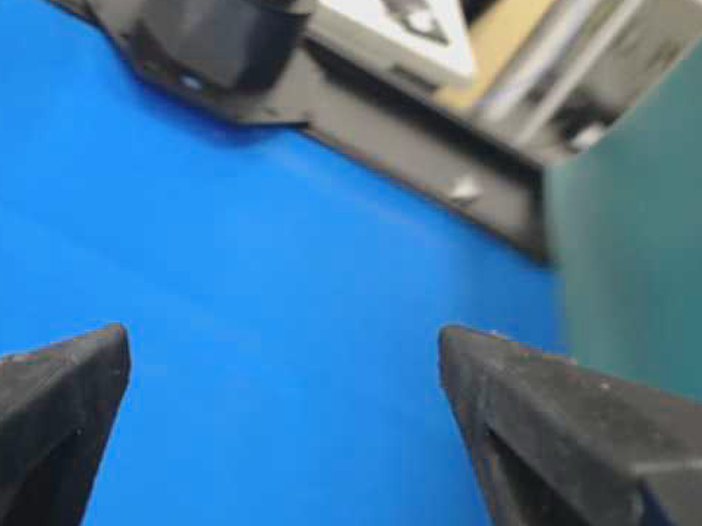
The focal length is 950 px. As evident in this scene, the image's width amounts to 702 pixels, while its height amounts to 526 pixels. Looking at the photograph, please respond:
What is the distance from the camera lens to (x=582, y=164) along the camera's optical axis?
37.70 inches

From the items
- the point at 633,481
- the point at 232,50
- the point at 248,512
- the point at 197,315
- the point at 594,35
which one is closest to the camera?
the point at 633,481

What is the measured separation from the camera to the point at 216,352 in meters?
0.566

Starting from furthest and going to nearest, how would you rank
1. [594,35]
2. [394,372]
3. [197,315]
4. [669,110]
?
[594,35], [669,110], [394,372], [197,315]

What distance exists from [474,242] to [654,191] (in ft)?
0.510

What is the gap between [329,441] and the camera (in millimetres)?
569

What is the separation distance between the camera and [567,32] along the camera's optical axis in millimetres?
2349

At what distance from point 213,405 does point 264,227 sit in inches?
6.84

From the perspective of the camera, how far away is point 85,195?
595 mm

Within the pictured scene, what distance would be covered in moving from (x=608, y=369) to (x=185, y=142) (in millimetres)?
357

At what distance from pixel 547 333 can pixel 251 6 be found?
0.349 m

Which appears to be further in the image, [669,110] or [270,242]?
[669,110]

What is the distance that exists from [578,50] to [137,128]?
1.962 m

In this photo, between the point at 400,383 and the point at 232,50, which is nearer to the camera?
the point at 400,383

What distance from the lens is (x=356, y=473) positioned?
22.19 inches

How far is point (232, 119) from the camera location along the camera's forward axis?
720 mm

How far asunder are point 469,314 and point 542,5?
1695 mm

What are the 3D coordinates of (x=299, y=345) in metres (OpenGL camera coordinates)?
(-0.033, -0.053, -0.612)

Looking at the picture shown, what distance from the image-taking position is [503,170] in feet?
3.136

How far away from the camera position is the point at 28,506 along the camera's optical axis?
123 mm

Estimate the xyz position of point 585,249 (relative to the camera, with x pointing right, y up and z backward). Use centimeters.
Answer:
(20.5, 1.1, -85.1)

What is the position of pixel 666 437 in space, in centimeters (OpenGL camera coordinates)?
(3.2, -1.8, -9.7)

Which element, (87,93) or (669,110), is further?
(669,110)
